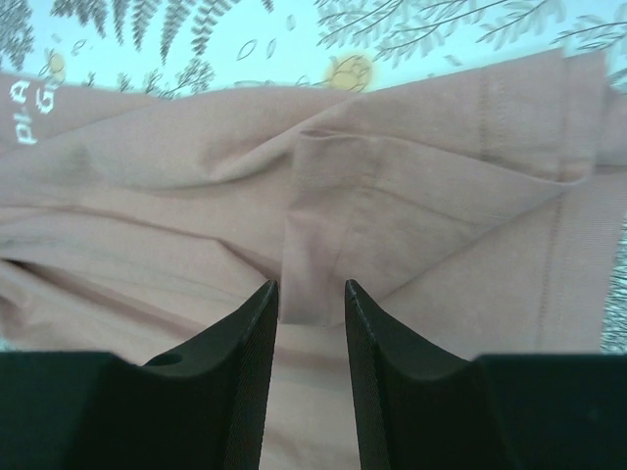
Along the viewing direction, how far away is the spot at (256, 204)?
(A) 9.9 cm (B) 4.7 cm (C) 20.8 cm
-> C
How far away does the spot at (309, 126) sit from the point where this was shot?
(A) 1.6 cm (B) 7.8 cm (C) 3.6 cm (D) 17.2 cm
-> D
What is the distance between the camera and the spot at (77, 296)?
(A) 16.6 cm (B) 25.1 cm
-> B
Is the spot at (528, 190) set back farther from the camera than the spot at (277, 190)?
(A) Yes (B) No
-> B
